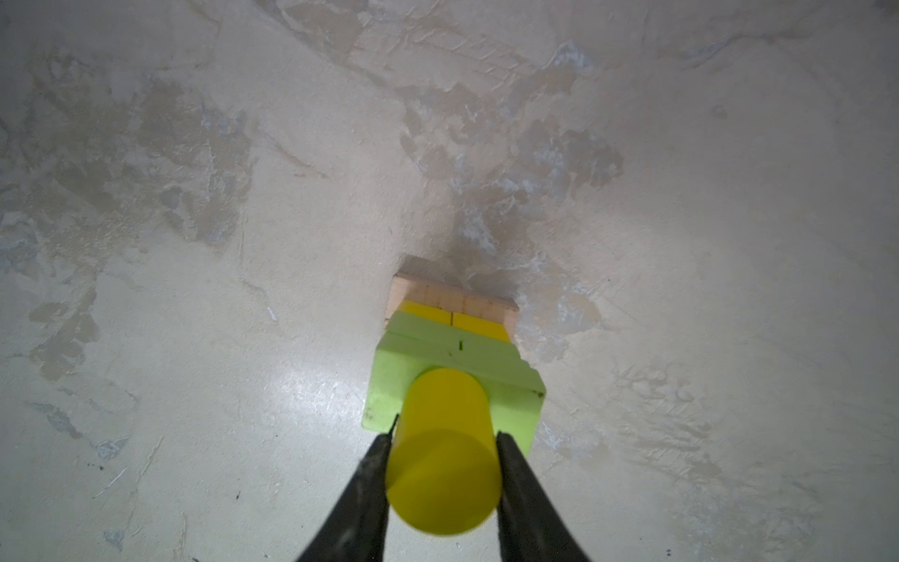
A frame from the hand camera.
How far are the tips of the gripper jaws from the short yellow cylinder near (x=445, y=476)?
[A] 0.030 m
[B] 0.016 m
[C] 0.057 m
B
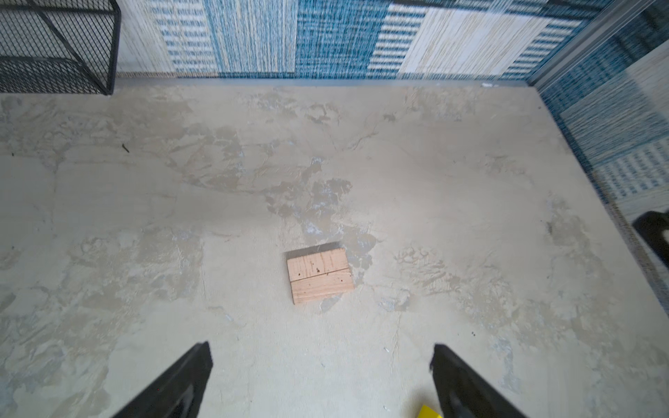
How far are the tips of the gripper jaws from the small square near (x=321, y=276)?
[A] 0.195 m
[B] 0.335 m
A
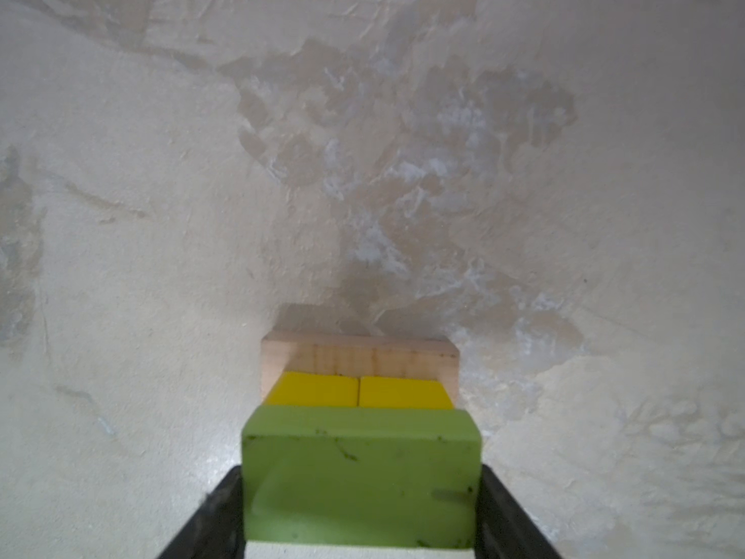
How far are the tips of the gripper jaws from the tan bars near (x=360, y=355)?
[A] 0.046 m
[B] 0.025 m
A
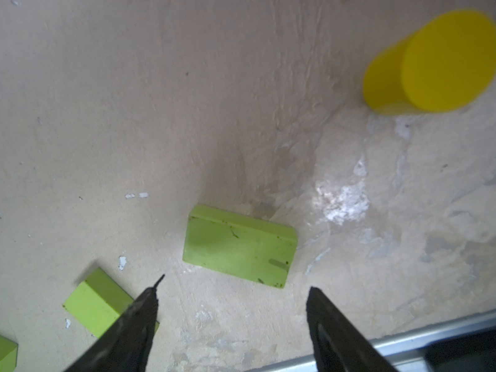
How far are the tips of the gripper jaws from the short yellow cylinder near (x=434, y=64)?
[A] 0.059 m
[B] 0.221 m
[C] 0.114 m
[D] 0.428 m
C
